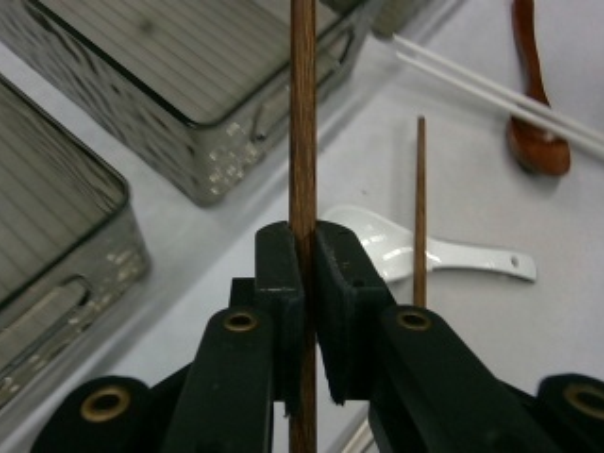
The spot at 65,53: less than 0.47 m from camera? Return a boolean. true
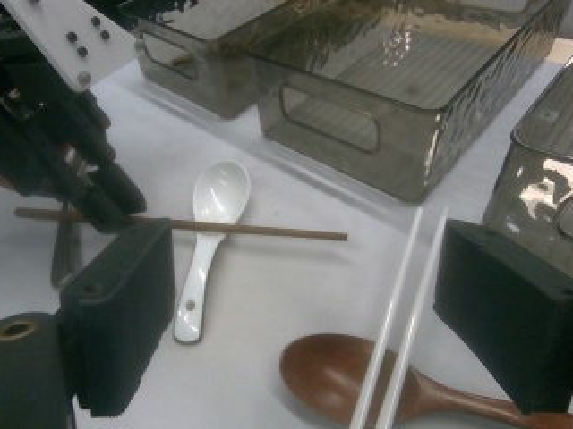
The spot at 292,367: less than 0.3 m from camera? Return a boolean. true
